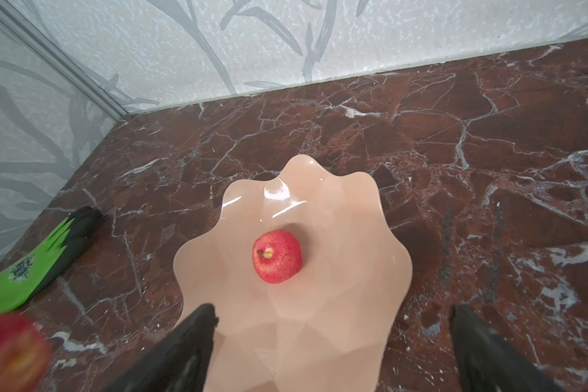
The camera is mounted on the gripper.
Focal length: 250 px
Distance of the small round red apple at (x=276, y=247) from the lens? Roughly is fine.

~27 centimetres

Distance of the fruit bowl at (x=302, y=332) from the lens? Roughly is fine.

~26 centimetres

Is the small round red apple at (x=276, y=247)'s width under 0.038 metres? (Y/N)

N

